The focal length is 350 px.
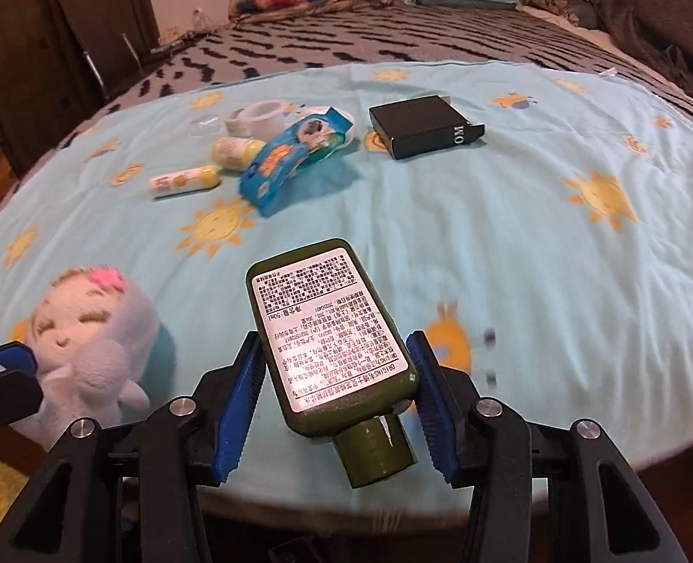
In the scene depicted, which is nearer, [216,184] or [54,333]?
[54,333]

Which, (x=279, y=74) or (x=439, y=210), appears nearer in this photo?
(x=439, y=210)

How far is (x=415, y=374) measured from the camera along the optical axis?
0.093m

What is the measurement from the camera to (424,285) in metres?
0.180

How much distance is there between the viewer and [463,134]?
26.3 cm

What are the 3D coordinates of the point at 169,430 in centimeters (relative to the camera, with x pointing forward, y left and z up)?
(6.8, 3.9, -3.5)

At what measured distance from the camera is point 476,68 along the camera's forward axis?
43.4 cm

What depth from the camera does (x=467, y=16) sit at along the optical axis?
0.916 metres

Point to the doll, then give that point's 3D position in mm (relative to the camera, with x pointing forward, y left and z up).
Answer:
[88,331], at (121, 111, -24)

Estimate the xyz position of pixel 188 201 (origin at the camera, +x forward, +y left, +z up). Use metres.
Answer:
(0.271, 0.134, 0.066)

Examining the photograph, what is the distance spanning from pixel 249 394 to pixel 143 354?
83mm

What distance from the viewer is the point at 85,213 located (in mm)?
288

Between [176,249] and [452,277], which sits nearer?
[452,277]

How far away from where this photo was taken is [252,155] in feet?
0.896

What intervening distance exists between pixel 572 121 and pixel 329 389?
38.5 centimetres

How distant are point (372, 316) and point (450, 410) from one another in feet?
0.120

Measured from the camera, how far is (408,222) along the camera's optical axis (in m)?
0.214

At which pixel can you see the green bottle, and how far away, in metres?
[333, 331], 0.100 metres

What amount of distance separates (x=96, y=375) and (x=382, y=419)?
10.4cm
